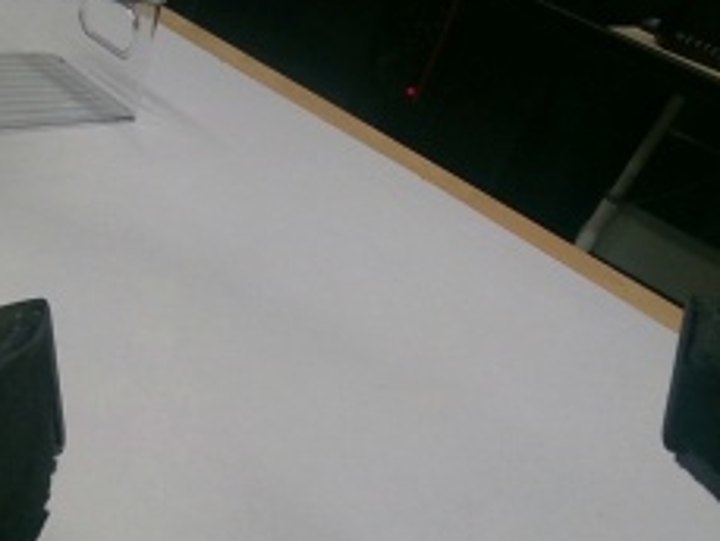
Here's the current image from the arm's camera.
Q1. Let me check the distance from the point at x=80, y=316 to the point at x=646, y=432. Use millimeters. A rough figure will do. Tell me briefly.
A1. ~258 millimeters

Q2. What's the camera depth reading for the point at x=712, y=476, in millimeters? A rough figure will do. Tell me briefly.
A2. 88 millimeters, roughly.

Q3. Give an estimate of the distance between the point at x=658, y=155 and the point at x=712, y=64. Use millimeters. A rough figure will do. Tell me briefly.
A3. roughly 442 millimeters

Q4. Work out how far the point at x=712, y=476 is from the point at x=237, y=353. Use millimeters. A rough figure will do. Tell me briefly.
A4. Just about 199 millimeters.

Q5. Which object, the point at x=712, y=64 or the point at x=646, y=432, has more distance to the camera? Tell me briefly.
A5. I'd go with the point at x=712, y=64.

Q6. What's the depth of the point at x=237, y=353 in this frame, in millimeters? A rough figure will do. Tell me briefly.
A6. About 264 millimeters from the camera.

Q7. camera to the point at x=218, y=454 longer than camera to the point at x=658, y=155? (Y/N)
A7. N

